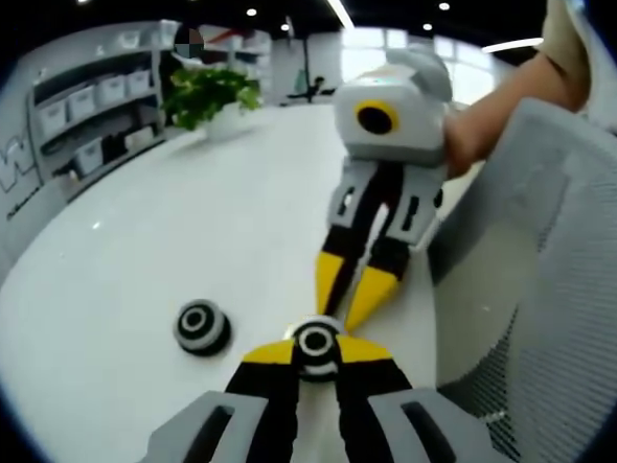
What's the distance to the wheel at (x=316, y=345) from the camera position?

The camera is 0.122 m from the wheel at (x=316, y=345).

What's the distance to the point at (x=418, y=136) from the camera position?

The camera is 0.116 m from the point at (x=418, y=136).

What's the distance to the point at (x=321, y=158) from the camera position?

The camera is 0.433 m from the point at (x=321, y=158).

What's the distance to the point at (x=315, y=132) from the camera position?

The camera is 0.651 m from the point at (x=315, y=132).

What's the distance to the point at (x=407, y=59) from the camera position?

The camera is 0.100 m from the point at (x=407, y=59).

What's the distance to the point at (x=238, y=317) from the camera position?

The camera is 0.158 m from the point at (x=238, y=317).

